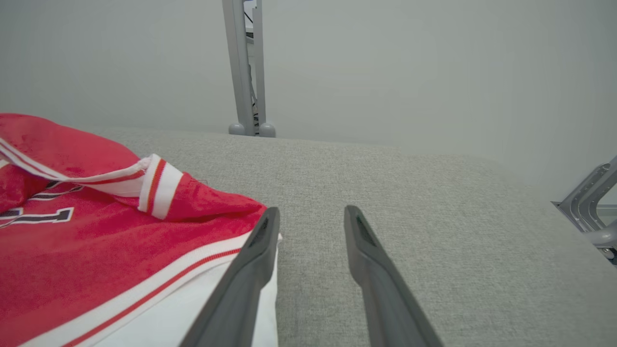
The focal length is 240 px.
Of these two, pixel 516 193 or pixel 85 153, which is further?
pixel 516 193

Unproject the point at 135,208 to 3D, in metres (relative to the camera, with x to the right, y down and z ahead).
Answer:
(-0.123, 0.027, 0.168)

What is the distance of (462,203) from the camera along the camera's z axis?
23.4cm

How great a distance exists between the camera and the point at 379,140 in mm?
571

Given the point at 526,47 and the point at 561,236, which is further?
the point at 526,47

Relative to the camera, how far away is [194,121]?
0.54 m

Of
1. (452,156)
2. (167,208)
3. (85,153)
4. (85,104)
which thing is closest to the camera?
(167,208)

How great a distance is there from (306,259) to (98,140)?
21.2 centimetres

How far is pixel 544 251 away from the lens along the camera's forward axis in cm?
19.9

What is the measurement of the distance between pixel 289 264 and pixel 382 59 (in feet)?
1.44

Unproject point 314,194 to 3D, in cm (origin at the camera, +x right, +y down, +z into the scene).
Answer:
(0.7, 2.1, 21.8)

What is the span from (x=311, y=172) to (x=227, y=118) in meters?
0.36

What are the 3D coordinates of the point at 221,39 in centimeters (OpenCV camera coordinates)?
(-15.8, -24.7, 43.7)

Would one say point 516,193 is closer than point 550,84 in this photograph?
Yes

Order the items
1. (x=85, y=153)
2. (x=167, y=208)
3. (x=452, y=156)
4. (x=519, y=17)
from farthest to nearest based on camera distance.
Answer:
(x=519, y=17)
(x=452, y=156)
(x=85, y=153)
(x=167, y=208)

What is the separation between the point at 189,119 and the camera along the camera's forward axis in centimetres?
53.4

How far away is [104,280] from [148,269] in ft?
0.08

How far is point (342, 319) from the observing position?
0.14 metres

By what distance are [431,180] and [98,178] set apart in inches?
11.68

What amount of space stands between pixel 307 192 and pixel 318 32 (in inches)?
13.70

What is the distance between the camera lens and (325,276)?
15.7 centimetres

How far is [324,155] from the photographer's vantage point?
0.28m

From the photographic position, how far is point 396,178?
25.5cm
